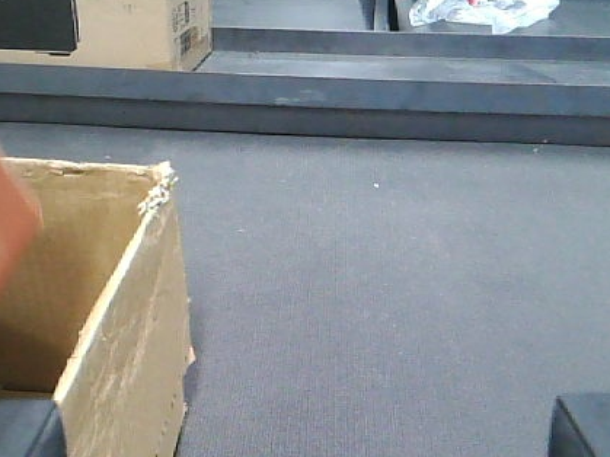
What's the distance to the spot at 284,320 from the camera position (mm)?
619
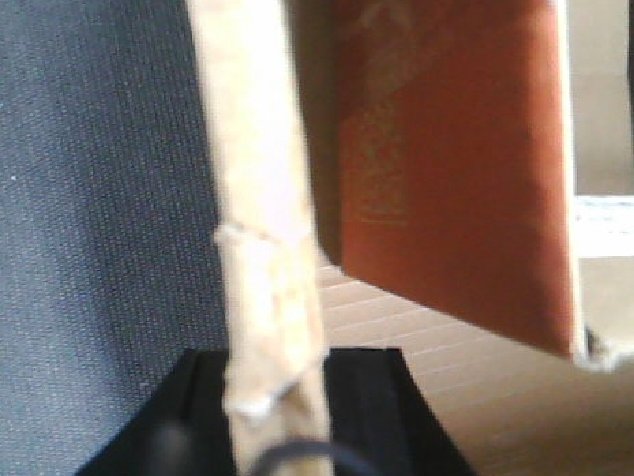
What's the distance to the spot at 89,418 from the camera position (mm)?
262
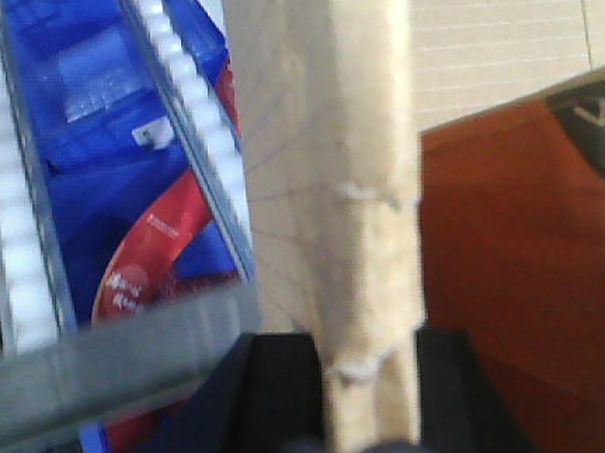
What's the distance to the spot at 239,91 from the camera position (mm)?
170
